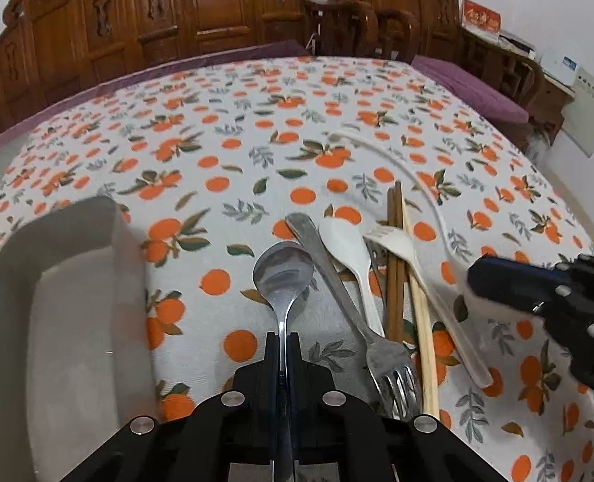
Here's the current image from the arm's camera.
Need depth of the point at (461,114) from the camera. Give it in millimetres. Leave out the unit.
412
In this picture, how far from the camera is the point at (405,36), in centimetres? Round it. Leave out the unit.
60
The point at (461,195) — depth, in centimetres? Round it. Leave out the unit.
27
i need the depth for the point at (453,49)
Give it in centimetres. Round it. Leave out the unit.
108
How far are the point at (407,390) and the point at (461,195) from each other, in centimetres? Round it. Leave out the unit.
22
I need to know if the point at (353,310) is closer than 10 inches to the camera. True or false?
True
